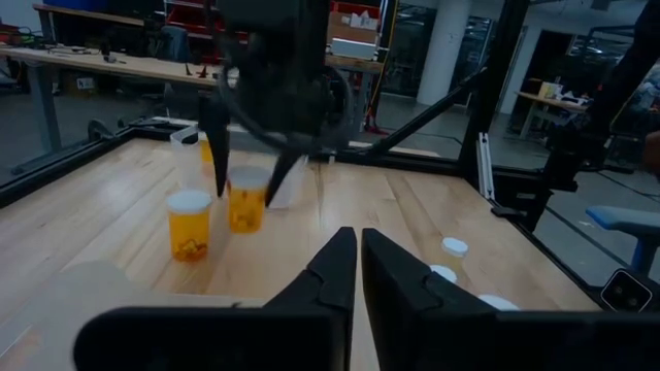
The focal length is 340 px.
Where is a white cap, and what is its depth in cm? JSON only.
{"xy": [189, 201], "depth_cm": 35.2}
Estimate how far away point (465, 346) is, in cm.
4.3
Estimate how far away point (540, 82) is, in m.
4.450
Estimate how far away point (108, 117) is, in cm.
347.6
